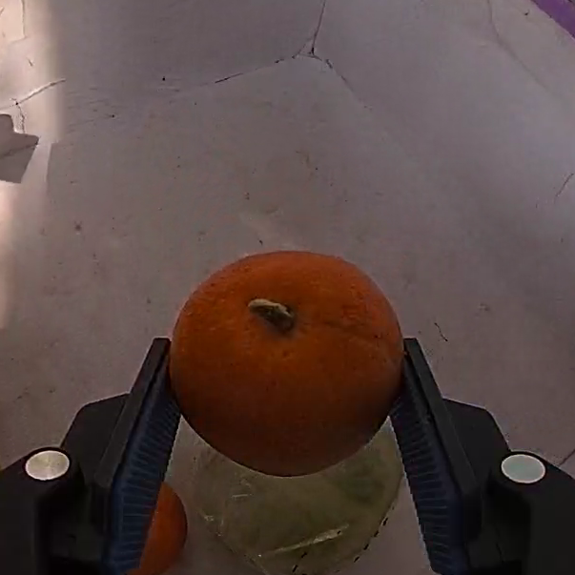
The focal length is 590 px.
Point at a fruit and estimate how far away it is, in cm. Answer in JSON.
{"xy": [288, 342], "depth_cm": 9.6}
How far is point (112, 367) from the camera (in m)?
0.205
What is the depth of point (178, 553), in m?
0.157
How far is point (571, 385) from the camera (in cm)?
22.2
